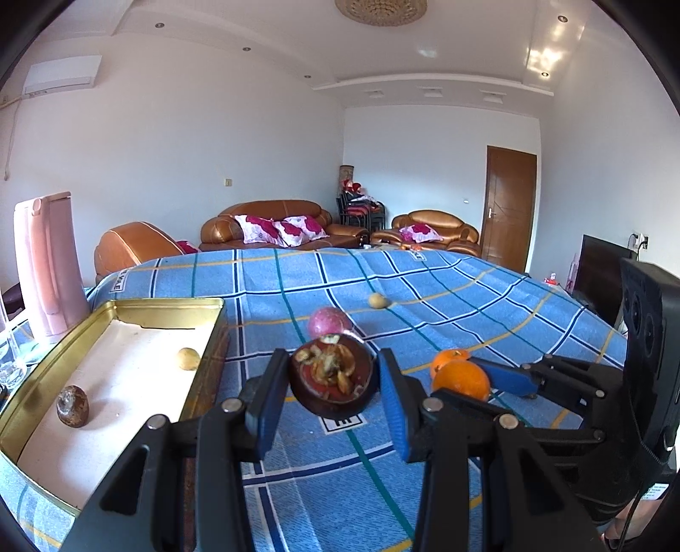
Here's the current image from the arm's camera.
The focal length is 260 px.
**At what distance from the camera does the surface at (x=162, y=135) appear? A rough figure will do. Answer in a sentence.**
Measured from the camera, the surface at (x=162, y=135) is 178 centimetres away.

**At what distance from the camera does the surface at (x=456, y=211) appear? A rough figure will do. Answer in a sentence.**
Measured from the camera, the surface at (x=456, y=211) is 378 centimetres away.

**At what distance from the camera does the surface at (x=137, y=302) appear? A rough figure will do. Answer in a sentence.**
Measured from the camera, the surface at (x=137, y=302) is 29 centimetres away.

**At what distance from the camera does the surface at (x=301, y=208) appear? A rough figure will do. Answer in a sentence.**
Measured from the camera, the surface at (x=301, y=208) is 340 centimetres away.

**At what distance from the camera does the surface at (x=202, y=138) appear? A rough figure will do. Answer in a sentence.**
Measured from the camera, the surface at (x=202, y=138) is 217 centimetres away.

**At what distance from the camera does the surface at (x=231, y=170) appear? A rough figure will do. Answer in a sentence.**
Measured from the camera, the surface at (x=231, y=170) is 264 centimetres away.

